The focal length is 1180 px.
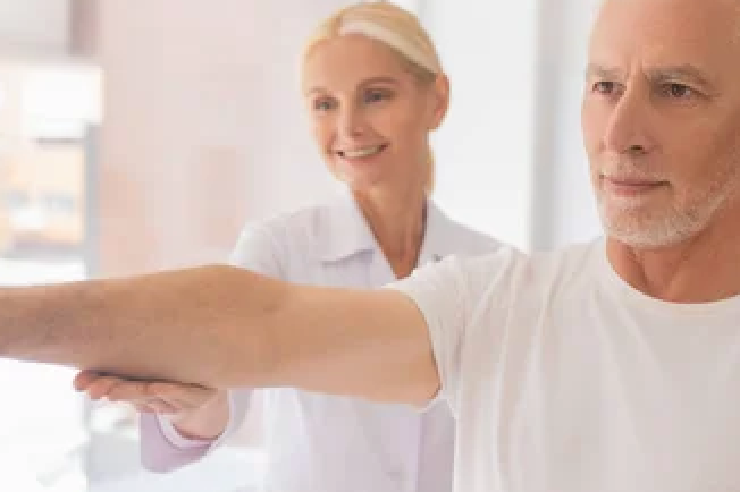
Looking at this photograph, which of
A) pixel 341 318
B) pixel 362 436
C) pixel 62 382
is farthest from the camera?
pixel 62 382

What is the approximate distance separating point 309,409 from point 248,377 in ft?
2.32

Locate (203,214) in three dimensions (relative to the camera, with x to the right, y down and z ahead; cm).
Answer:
(-44, -8, 314)

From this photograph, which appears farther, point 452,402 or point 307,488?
point 307,488

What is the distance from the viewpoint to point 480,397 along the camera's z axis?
1.22m

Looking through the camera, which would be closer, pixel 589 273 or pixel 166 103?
pixel 589 273

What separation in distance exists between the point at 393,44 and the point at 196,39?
1.36 m

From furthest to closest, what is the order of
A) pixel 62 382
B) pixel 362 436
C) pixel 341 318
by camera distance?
pixel 62 382, pixel 362 436, pixel 341 318

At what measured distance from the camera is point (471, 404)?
4.01ft

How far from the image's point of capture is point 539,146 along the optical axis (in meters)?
3.17

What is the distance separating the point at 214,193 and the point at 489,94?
2.59 ft

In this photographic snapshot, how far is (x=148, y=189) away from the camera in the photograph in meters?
2.98

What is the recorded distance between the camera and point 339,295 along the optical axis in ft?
3.72

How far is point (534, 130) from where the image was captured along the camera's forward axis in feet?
10.3

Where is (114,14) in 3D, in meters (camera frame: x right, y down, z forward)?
(-0.61, -0.55, 2.87)

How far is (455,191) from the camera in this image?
3.30 meters

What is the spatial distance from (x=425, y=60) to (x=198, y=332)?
965 millimetres

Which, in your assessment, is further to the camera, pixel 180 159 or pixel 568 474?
pixel 180 159

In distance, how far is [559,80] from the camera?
10.5 feet

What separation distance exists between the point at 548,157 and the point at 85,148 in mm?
1226

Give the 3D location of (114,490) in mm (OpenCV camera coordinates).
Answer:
(-615, 591, 2847)

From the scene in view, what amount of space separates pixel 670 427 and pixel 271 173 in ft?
7.48

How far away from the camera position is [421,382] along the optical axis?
121cm
